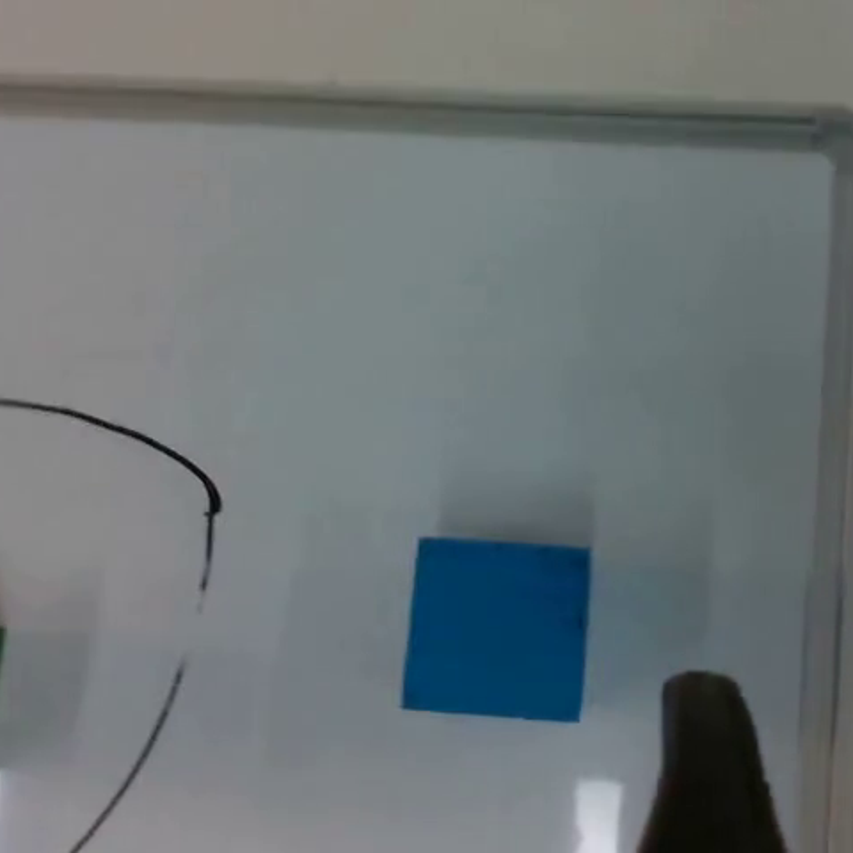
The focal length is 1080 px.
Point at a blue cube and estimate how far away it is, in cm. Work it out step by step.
Position in the image: (498, 617)
Edges: (412, 622), (585, 635)
Span in pixels = √((585 − 412)² + (635 − 622)²) = 173 px
True span ≈ 4.9 cm
Depth = focal length × true span / span in pixels = 1080 × 4.9 / 173 = 30.6 cm
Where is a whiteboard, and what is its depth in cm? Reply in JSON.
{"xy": [404, 333], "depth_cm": 37.9}
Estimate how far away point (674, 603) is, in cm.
35.2
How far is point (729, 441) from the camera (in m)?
0.362
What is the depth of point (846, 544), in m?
0.354
